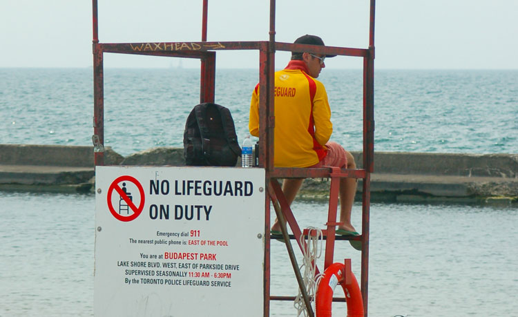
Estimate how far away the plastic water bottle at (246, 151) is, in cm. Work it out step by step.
Endpoints: (247, 135), (247, 167)
True size ≈ 19.4 cm
Size in pixels = 167 - 135 = 32 px
Focal length ≈ 2090 px
Depth = focal length · true size / size in pixels = 2090 · 19.4 / 32 = 1267.1 cm
